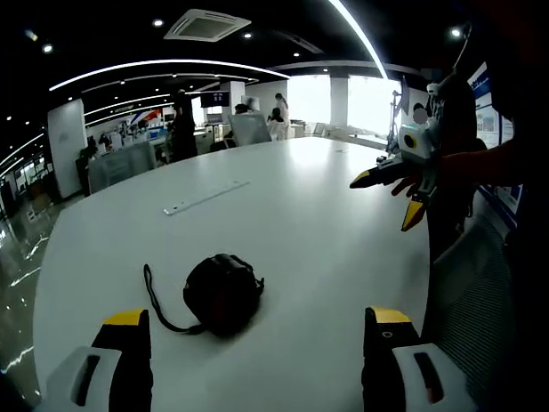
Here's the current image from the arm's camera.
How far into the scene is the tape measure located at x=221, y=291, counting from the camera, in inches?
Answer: around 6.5in
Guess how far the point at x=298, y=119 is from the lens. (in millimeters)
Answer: around 5957mm
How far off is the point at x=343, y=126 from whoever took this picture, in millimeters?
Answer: around 5092mm
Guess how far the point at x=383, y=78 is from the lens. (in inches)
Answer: around 149.7in
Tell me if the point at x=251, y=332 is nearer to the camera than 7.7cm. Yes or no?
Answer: no
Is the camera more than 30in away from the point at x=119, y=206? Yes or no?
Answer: no
